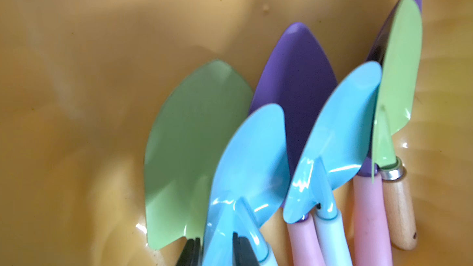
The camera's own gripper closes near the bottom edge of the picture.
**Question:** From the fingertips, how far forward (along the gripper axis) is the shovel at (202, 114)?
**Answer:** Around 4.5 cm to go.

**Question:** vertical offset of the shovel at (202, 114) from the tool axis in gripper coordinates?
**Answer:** Shift 4.2 cm up.

